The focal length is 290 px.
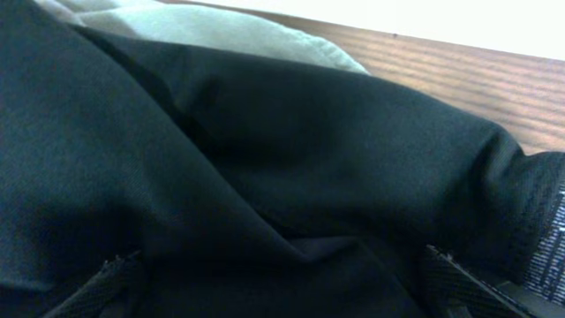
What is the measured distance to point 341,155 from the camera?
11.2 cm

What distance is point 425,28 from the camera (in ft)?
0.577

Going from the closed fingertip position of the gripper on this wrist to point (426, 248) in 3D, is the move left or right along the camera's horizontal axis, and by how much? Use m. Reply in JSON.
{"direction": "right", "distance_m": 0.048}

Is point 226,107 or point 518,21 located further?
point 518,21

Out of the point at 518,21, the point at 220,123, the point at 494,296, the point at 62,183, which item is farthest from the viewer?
the point at 518,21

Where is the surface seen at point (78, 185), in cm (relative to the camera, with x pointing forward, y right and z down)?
(9.4, -6.8, 0.9)

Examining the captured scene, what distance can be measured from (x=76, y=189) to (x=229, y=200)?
0.050 m

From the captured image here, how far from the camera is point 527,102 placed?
0.166 meters

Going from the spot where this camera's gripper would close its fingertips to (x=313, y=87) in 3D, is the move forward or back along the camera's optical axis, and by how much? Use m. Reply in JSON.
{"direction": "forward", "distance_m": 0.021}

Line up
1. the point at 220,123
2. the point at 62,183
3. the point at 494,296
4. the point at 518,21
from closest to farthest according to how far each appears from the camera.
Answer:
the point at 494,296 → the point at 62,183 → the point at 220,123 → the point at 518,21

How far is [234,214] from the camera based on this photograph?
9.6 centimetres

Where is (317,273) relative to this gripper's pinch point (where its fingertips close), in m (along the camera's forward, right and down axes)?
(0.004, 0.012, 0.006)

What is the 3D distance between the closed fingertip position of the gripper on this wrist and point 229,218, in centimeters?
2.3

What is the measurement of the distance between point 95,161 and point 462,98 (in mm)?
184

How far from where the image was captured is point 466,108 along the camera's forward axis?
0.536 ft

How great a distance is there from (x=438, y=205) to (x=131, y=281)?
0.106 meters

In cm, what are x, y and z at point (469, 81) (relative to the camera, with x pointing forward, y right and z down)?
(16.9, 10.9, -4.6)

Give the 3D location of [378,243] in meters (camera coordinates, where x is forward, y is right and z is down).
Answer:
(0.106, 0.034, 0.031)

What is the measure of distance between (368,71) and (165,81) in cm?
11.2

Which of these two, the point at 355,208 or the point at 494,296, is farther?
the point at 355,208

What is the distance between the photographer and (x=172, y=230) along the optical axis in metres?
0.096

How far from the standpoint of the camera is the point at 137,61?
4.75 inches

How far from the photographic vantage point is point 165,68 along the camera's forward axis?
0.396 ft

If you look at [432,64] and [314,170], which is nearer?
[314,170]

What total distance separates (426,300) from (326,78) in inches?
3.42

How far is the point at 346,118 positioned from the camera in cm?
11.4
